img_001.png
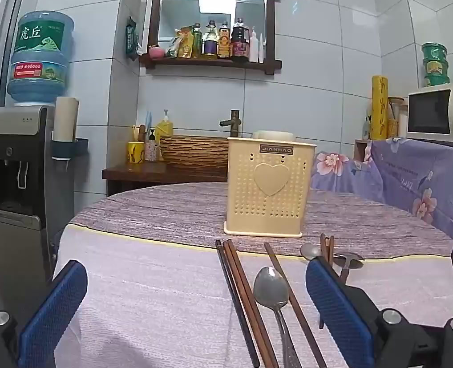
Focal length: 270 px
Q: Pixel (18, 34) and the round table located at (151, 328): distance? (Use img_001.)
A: 1.16 m
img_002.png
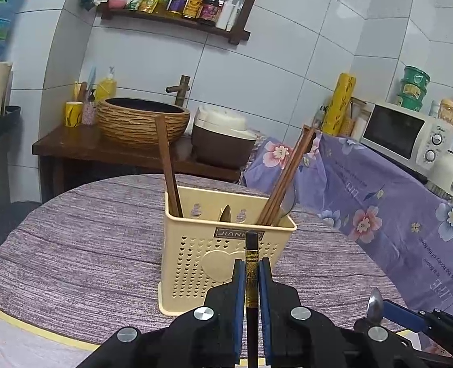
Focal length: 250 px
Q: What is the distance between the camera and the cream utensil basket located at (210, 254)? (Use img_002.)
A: 0.25 m
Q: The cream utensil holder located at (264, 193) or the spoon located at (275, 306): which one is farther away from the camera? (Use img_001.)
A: the cream utensil holder
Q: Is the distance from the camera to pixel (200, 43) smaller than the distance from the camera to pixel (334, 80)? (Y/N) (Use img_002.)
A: Y
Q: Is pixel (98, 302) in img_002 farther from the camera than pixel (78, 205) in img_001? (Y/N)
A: N
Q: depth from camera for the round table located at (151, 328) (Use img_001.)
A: 0.20 m
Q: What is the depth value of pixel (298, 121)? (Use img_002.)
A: 1.37 m
